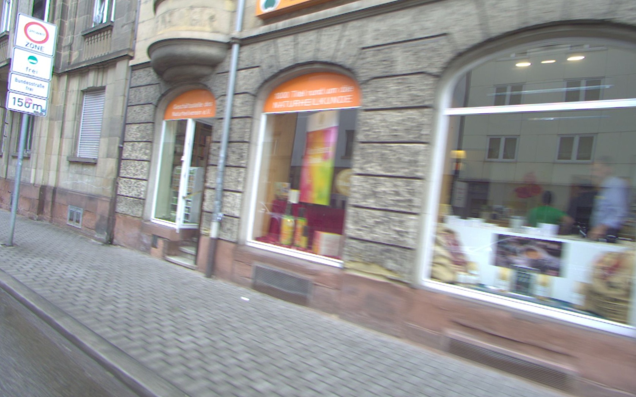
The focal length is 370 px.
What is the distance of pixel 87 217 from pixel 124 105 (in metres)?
2.83

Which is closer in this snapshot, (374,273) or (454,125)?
(374,273)

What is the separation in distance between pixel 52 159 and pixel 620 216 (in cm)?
1265

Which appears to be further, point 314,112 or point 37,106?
point 37,106

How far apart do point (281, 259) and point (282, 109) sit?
2.21 meters

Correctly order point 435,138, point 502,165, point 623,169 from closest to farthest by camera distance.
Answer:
point 435,138 < point 623,169 < point 502,165

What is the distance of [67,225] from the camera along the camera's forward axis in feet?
31.9

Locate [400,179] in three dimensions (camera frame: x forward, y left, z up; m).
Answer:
(4.32, -0.95, 0.20)

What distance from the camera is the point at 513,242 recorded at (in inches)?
166

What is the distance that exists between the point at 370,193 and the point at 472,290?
1.56 m

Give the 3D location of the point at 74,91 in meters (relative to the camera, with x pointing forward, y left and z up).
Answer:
(10.26, 6.64, 2.79)

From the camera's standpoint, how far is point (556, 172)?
297 inches

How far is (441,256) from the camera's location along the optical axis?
422 cm

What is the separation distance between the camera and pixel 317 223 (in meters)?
5.94

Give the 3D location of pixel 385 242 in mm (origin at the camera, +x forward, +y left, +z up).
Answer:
(4364, -788, -493)

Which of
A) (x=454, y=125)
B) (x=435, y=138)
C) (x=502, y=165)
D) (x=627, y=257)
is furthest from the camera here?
(x=502, y=165)

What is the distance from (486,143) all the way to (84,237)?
9556mm

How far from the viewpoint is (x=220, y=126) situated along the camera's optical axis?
6301mm

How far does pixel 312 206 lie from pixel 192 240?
2.80 m

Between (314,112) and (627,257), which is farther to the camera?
(314,112)

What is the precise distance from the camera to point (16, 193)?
11.7 meters

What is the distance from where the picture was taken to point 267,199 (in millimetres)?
6448

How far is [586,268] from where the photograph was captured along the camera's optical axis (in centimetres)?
384
